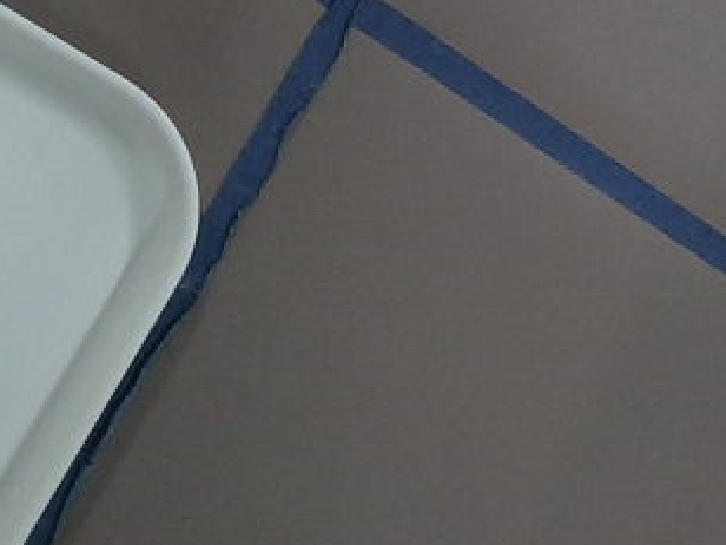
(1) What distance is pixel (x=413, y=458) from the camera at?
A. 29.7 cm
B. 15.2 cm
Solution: A.
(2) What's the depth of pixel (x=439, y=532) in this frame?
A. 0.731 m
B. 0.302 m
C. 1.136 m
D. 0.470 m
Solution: B.
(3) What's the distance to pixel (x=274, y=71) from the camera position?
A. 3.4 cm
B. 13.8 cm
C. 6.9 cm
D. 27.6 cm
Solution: D.
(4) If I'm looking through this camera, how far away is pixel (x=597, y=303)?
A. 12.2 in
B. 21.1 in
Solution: A.
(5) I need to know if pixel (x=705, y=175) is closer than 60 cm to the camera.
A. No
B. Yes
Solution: B.
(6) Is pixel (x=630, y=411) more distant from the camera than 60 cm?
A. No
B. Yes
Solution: A.
